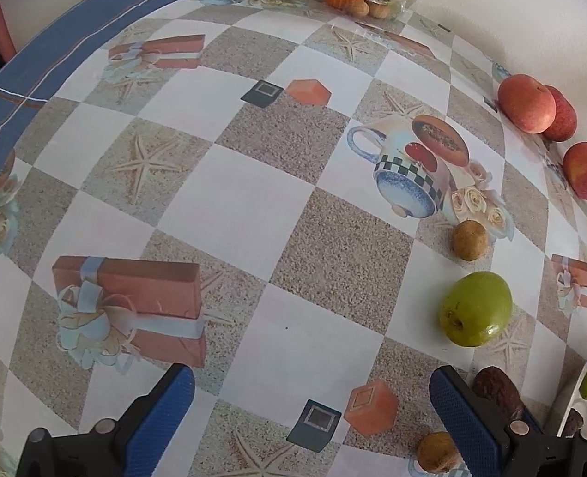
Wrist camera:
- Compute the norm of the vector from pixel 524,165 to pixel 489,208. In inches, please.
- 3.7 inches
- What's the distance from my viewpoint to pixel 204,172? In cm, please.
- 14.9 centimetres.
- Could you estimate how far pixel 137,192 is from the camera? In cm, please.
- Roughly 13.9 centimetres from the viewpoint.
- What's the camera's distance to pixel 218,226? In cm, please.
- Around 13.9 centimetres.
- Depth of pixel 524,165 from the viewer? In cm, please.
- Pixel 524,165 sits about 19.7 centimetres away.
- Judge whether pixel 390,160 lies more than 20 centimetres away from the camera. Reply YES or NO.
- NO.
